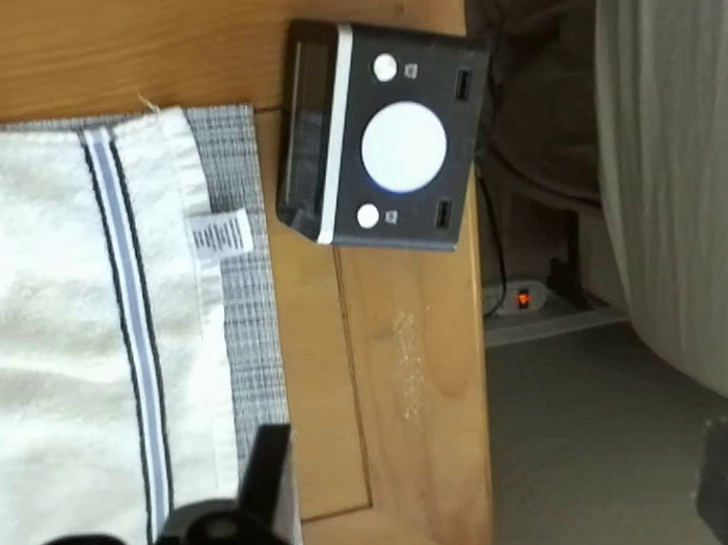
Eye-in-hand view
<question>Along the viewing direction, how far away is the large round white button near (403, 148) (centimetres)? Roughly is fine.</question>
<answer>I'd estimate 34 centimetres.</answer>
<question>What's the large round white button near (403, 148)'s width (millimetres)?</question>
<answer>Around 39 millimetres across.</answer>
